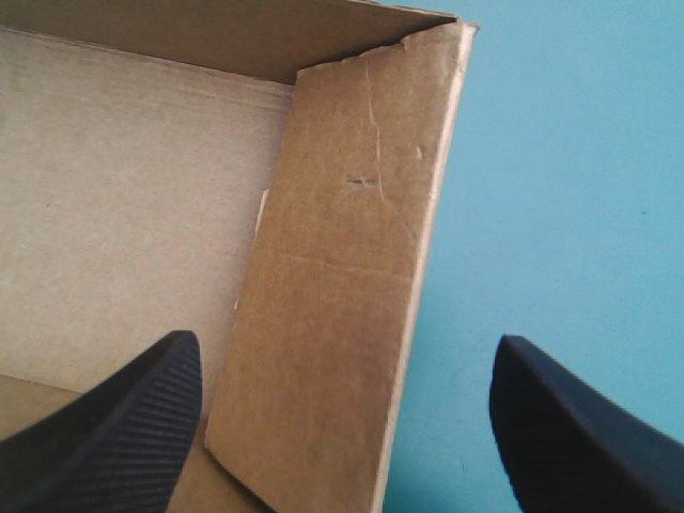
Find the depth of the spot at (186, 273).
25.3 centimetres
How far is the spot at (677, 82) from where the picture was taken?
27.5 centimetres
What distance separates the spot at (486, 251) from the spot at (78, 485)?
22.9 centimetres
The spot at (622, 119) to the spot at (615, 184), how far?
3.4 centimetres
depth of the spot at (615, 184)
27.0 centimetres
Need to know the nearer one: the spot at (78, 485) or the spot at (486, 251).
The spot at (78, 485)
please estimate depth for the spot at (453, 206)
27.2 centimetres
